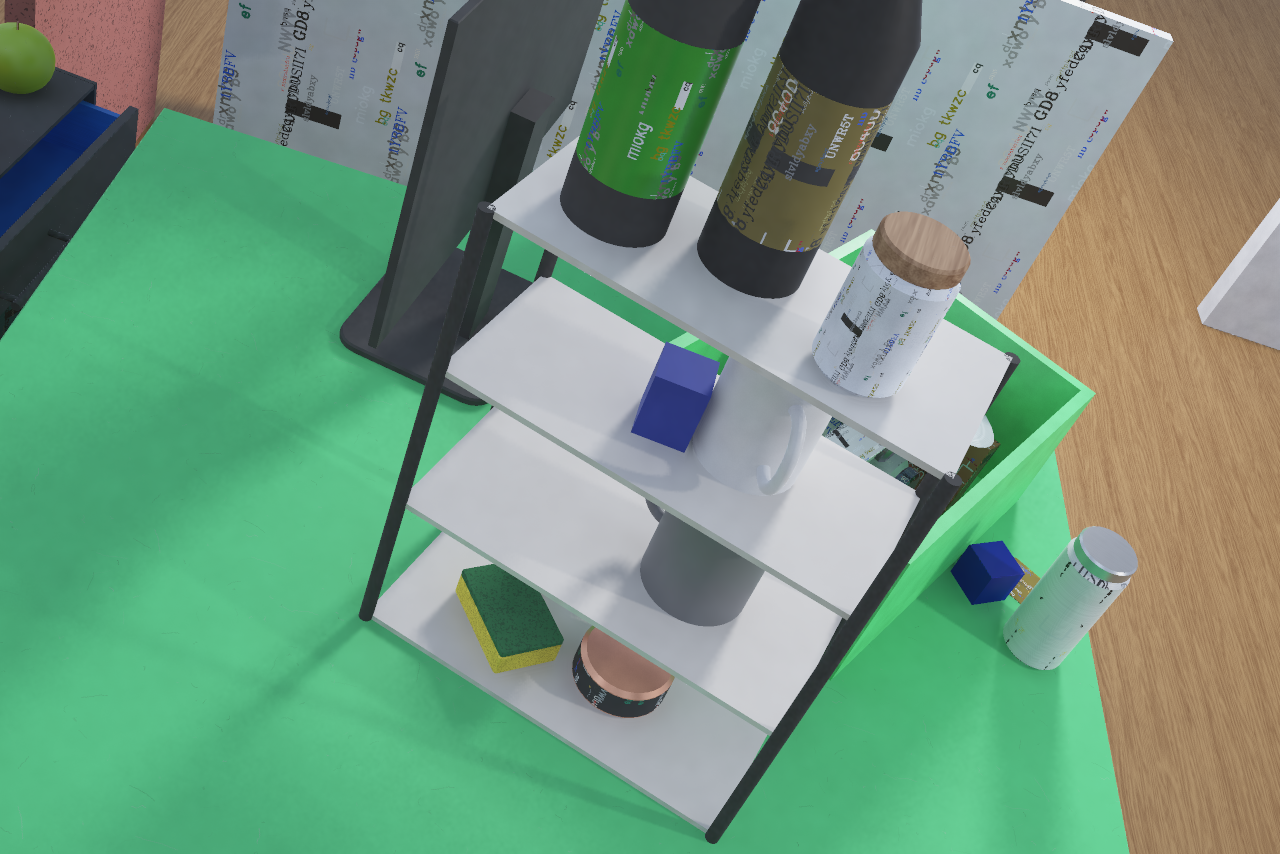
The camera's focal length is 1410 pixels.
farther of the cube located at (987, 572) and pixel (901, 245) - The cube located at (987, 572).
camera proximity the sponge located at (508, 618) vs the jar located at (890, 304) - The jar.
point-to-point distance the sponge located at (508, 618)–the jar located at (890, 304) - 1.6 feet.
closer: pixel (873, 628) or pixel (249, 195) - Pixel (873, 628).
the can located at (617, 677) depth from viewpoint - 3.9 feet.
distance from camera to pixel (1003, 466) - 4.4 feet.
